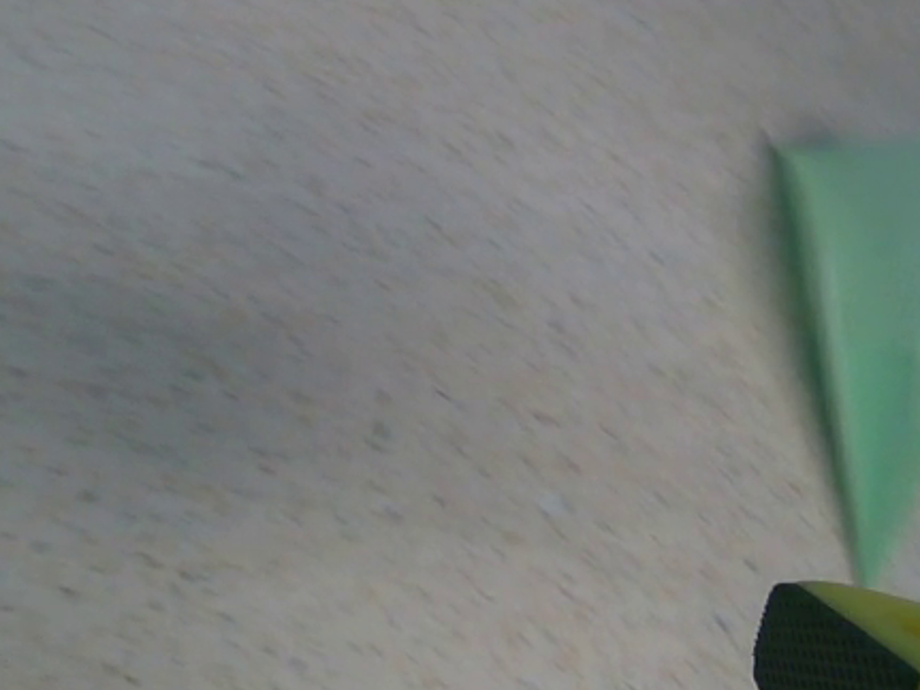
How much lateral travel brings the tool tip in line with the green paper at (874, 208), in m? 0.232 m to the right
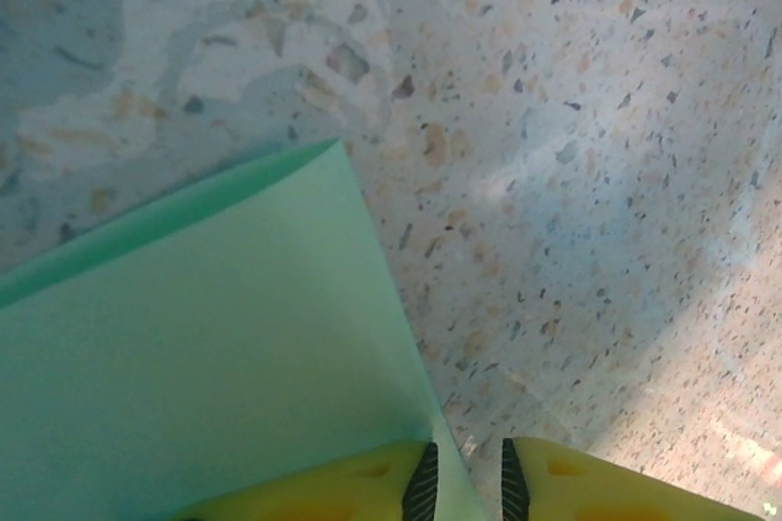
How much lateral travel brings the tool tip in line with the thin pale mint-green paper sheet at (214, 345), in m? 0.026 m to the left
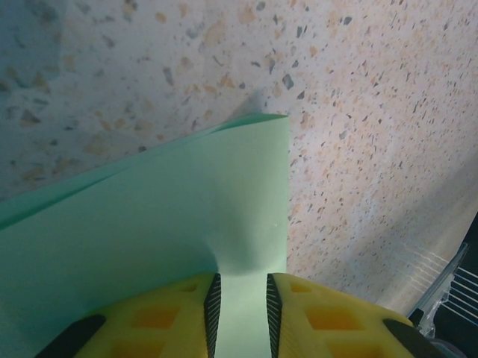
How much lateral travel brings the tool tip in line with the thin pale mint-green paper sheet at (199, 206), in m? 0.011 m to the left
